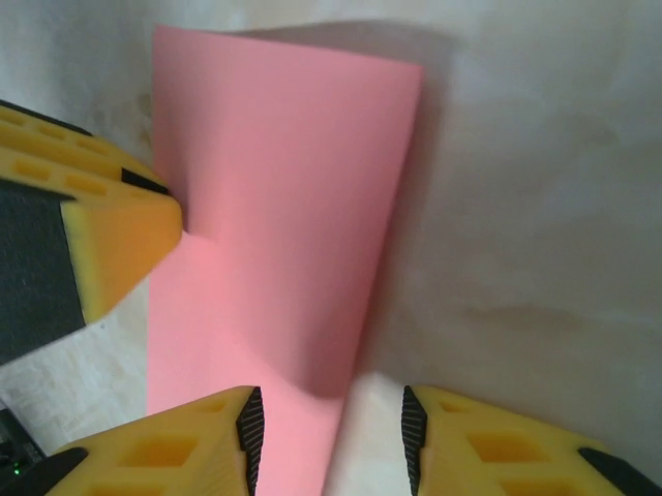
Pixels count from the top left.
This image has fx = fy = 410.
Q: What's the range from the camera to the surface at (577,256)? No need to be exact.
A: 7 centimetres
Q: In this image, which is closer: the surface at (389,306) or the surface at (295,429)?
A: the surface at (389,306)
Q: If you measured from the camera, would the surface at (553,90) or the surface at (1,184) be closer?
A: the surface at (553,90)
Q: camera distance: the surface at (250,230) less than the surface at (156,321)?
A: yes
